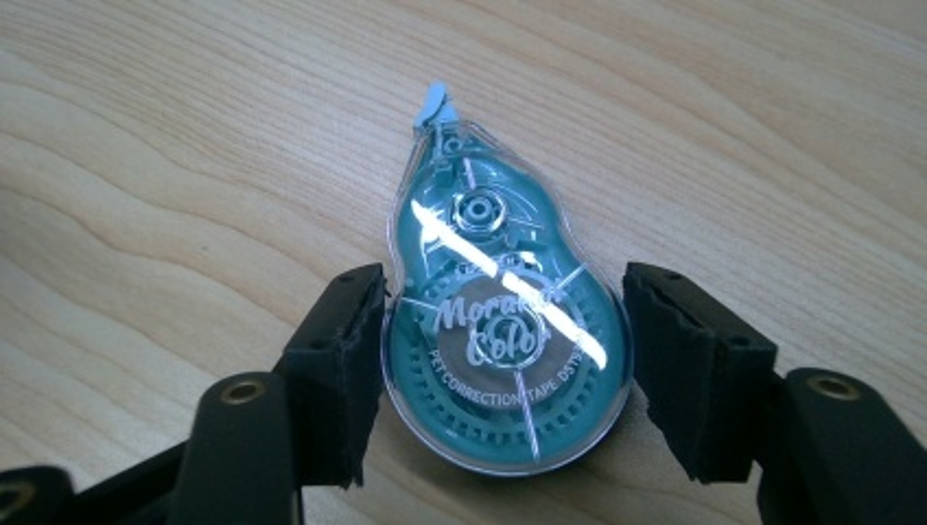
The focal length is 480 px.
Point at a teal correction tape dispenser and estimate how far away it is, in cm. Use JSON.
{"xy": [506, 340], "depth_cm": 8.0}
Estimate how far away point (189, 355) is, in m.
0.11
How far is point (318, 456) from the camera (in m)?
0.07
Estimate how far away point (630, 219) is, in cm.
12.5
